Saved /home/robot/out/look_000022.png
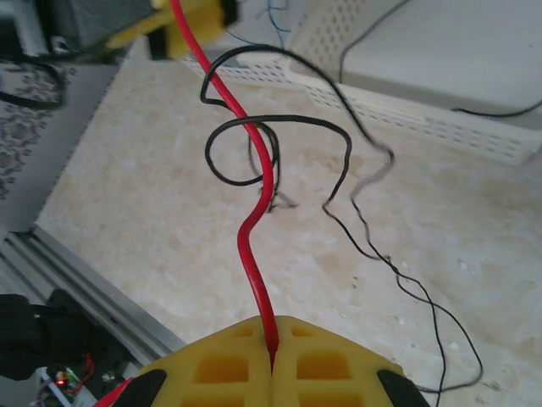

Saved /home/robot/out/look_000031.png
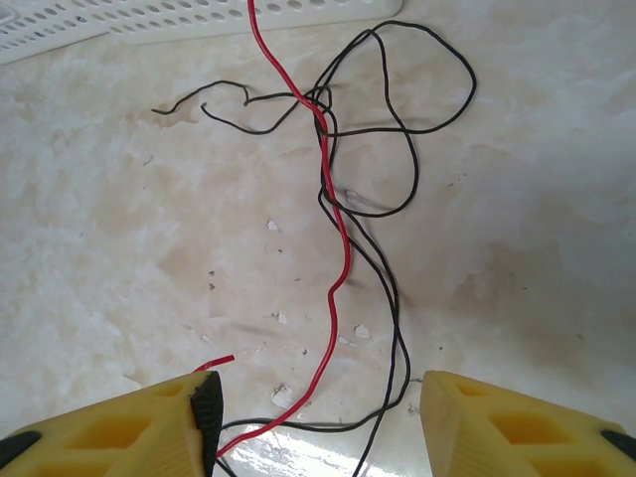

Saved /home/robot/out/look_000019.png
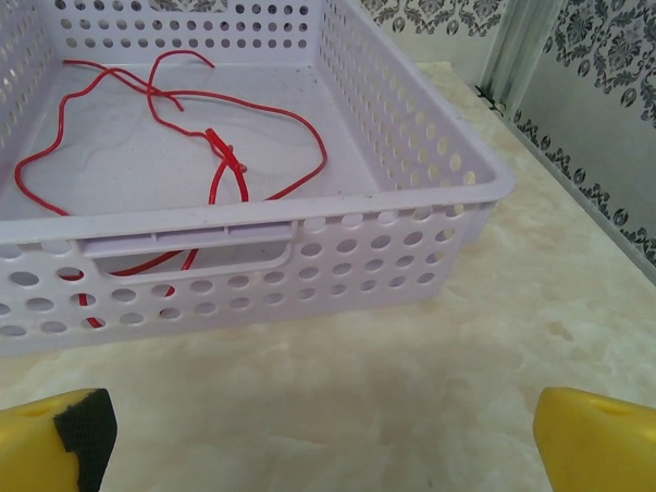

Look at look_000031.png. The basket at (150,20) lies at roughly twenty-eight centimetres from the camera.
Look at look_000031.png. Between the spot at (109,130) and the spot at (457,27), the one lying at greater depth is the spot at (109,130).
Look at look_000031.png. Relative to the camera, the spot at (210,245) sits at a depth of twenty-five centimetres.
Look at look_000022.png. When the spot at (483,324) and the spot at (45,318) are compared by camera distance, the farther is the spot at (45,318).
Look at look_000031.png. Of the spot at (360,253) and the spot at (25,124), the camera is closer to the spot at (360,253).
